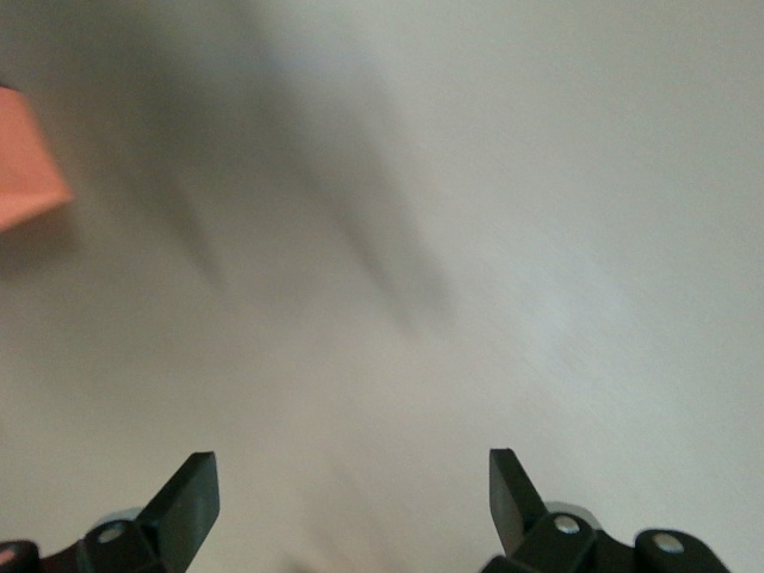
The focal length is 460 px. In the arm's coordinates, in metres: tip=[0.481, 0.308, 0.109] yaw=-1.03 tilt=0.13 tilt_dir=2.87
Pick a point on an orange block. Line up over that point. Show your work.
Orange block: pixel (32, 188)
Where the gripper would land: (382, 350)
Offset right in the picture ≈ -0.182 m
Offset up in the picture ≈ 0.097 m
Picture right, in the arm's axes = (cos(yaw), sin(yaw)) = (cos(-1.03), sin(-1.03)) = (0.515, -0.857)
Picture up, in the arm's axes = (-sin(yaw), cos(yaw)) = (0.857, 0.515)
Move = offset right × picture right + offset up × picture up = -0.182 × (0.515, -0.857) + 0.097 × (0.857, 0.515) = (-0.011, 0.206) m
Target = tip + move = (0.481, 0.308) + (-0.011, 0.206) = (0.470, 0.514) m
Distance to move = √((-0.011)² + 0.206²) = 0.206 m
Lined up to begin with (within 0.02 m)? 0.206 ≥ 0.02, so no
